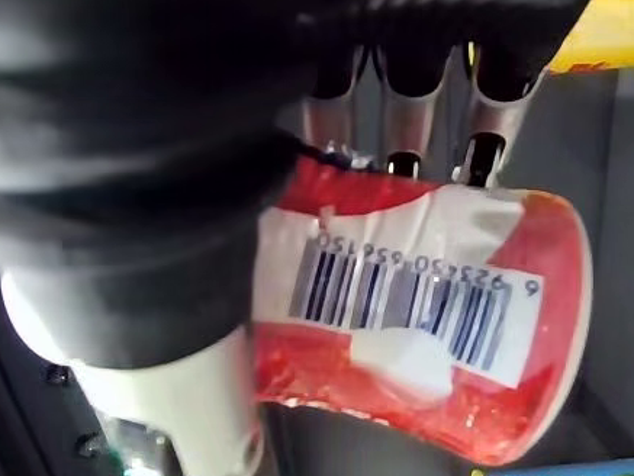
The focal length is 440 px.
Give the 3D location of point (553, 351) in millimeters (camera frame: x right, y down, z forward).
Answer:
(46, 22, 83)

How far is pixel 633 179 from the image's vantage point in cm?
41.9

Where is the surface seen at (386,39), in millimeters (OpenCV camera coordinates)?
(12, -33, 74)

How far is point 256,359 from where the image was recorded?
0.306 ft

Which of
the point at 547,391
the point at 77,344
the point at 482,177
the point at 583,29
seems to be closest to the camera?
the point at 77,344

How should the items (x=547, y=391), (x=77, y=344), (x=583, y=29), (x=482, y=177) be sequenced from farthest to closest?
(x=583, y=29) > (x=482, y=177) > (x=547, y=391) > (x=77, y=344)

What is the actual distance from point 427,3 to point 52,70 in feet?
0.177

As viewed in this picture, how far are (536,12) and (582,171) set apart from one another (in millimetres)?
474

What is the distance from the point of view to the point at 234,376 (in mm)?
72

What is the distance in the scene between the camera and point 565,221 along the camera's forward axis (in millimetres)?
89

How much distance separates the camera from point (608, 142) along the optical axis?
0.461 meters

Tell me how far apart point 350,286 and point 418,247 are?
17mm

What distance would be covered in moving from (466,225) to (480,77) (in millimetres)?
48

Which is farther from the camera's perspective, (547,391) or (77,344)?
(547,391)

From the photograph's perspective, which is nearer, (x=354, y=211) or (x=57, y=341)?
(x=57, y=341)

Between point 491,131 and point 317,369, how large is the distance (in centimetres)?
8.4

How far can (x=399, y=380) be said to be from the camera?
0.089 m

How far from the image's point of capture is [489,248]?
9.0cm

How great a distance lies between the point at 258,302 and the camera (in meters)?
0.094

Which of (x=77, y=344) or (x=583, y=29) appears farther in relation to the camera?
(x=583, y=29)

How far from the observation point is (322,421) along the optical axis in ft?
2.028

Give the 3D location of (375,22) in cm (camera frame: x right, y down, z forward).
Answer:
(0.9, -3.3, 7.0)
